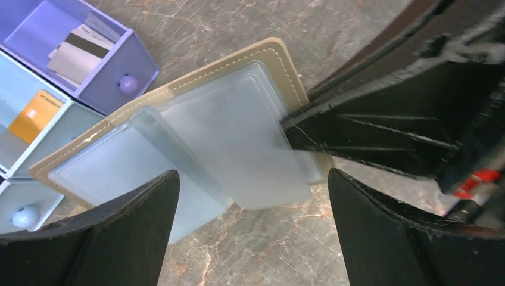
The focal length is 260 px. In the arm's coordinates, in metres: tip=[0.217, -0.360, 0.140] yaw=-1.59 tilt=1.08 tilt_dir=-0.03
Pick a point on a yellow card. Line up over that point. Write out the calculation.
Yellow card: at (41, 109)
Going straight down, the gripper lands at: (253, 177)
Gap right in the picture ~ -0.226 m
Gap up in the picture ~ 0.080 m
Picture right, in the arm's axes = (cos(yaw), sin(yaw)) = (cos(-1.59), sin(-1.59)) = (-0.019, -1.000)
Picture up, in the arm's axes = (-sin(yaw), cos(yaw)) = (1.000, -0.019)
Move = gap right * picture right + gap up * picture up = -0.226 * (-0.019, -1.000) + 0.080 * (1.000, -0.019) = (0.084, 0.224) m
Target = tip + move = (0.217, -0.360) + (0.084, 0.224) = (0.301, -0.136) m
Distance to move = sqrt(0.084**2 + 0.224**2) = 0.239 m
Lined up before moving (within 0.02 m)? 0.239 >= 0.02, so no
